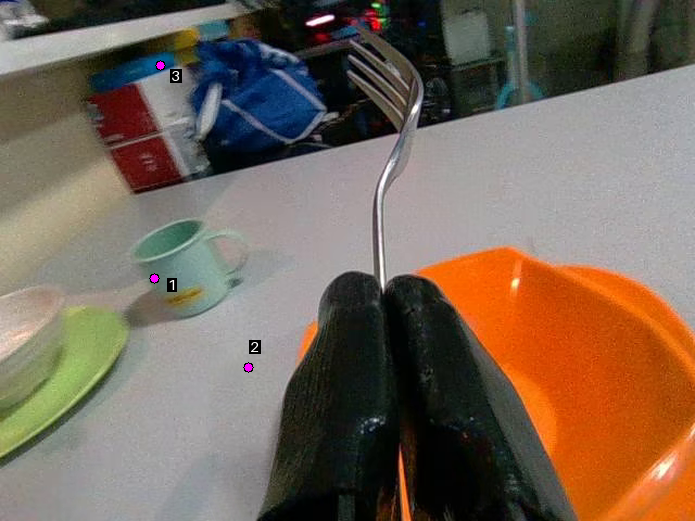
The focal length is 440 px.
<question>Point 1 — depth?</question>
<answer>0.416 m</answer>
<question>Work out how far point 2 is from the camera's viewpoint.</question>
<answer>0.358 m</answer>
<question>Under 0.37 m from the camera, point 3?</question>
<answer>no</answer>
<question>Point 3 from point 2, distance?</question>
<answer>0.812 m</answer>
